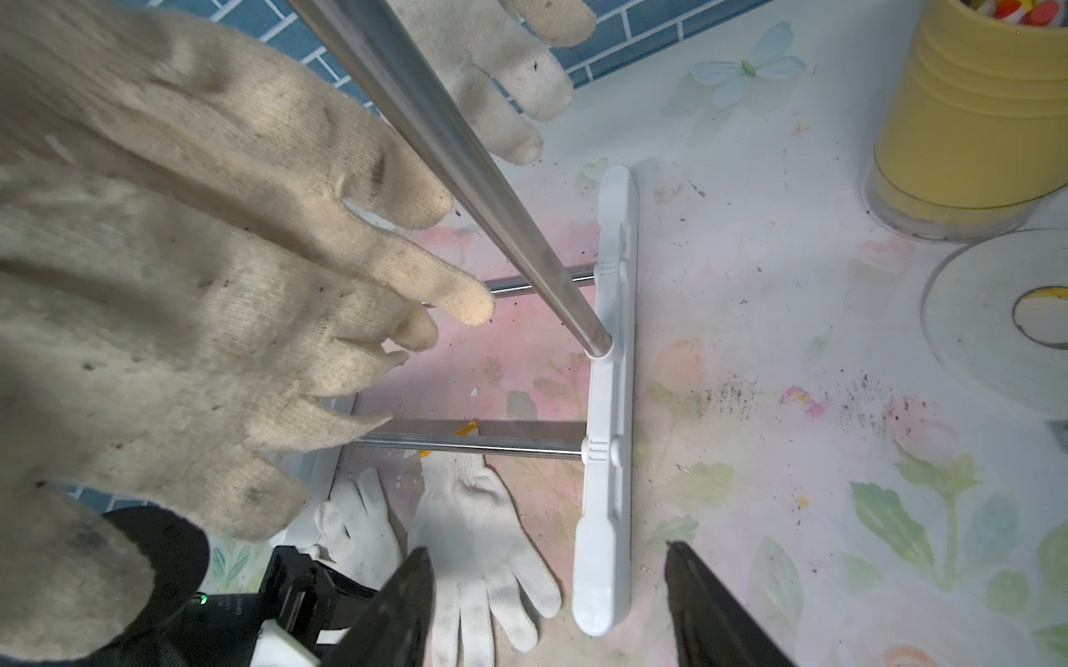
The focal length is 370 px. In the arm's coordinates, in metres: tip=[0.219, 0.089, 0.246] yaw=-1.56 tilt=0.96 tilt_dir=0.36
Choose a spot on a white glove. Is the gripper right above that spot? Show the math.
White glove: pixel (484, 557)
Going straight down, the gripper lands at: (674, 538)
Gap right in the picture ~ -0.166 m
Gap up in the picture ~ -0.018 m
Picture right, in the arm's axes = (cos(yaw), sin(yaw)) = (cos(-1.56), sin(-1.56)) = (0.011, -1.000)
Picture up, in the arm's axes = (-sin(yaw), cos(yaw)) = (1.000, 0.011)
Move = gap right * picture right + gap up * picture up = -0.166 * (0.011, -1.000) + (-0.018) * (1.000, 0.011) = (-0.020, 0.166) m
Target = tip + move = (0.219, 0.089) + (-0.020, 0.166) = (0.199, 0.255) m
Length of the move = sqrt((-0.020)**2 + 0.166**2) = 0.167 m
Lined up (within 0.02 m)? 0.167 >= 0.02, so no
